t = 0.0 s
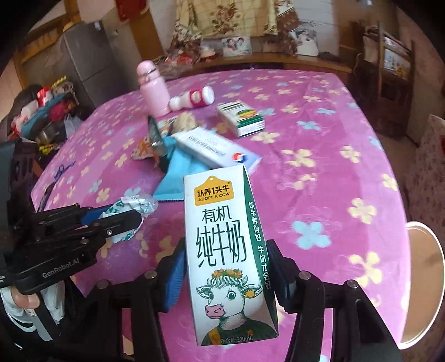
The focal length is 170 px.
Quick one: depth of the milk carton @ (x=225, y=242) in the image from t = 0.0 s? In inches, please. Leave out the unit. 3.9
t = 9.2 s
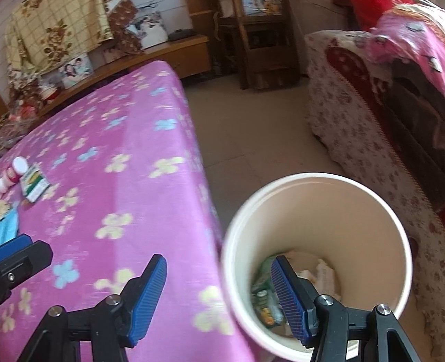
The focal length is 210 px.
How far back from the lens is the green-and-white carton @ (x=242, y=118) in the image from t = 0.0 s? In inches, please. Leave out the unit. 10.4
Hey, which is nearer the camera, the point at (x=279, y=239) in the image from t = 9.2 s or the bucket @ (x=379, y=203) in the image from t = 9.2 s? bucket @ (x=379, y=203) in the image from t = 9.2 s
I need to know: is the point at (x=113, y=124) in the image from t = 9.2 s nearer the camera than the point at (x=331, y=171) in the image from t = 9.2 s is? yes
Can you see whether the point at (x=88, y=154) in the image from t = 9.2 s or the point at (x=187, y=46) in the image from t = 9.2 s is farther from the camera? point at (x=187, y=46) in the image from t = 9.2 s
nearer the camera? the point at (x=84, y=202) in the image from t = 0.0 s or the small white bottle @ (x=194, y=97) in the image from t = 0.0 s point at (x=84, y=202) in the image from t = 0.0 s
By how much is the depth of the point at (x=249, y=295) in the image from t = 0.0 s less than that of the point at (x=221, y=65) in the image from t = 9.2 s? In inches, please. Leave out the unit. 57.5
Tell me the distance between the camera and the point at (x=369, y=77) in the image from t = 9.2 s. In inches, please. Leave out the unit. 16.1
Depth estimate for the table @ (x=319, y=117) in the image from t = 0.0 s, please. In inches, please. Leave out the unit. 11.2
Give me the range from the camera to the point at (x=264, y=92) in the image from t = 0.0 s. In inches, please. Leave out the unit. 15.4
